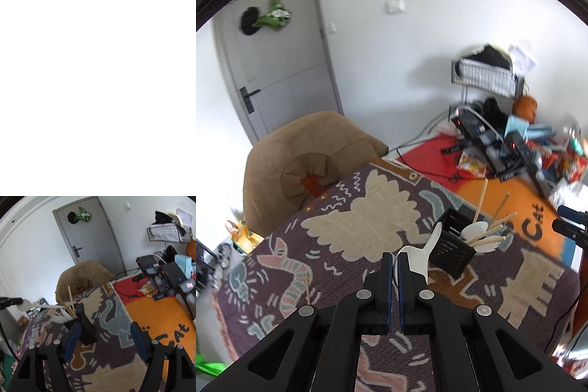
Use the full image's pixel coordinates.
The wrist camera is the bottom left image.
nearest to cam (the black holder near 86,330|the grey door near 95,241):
the black holder
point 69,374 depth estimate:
7.7 in
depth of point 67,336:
3.3 in
